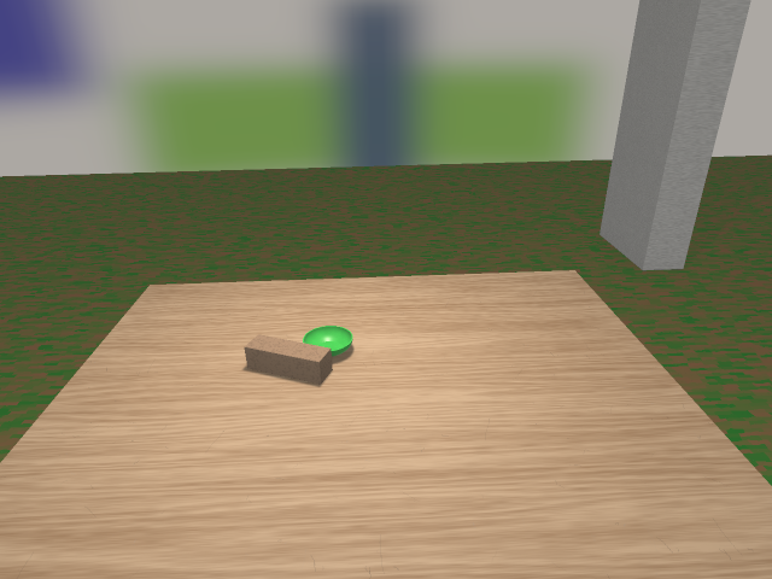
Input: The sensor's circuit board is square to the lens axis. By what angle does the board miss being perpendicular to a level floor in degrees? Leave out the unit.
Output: 26
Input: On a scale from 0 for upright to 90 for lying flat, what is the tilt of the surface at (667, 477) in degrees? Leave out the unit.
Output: 90
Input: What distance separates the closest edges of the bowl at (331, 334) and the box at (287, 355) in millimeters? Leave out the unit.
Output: 10
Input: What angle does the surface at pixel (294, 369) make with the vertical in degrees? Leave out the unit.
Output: 0
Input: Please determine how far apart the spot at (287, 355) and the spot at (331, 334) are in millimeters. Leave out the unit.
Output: 137
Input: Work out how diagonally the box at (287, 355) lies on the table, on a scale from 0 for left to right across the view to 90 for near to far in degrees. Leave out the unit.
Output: 20
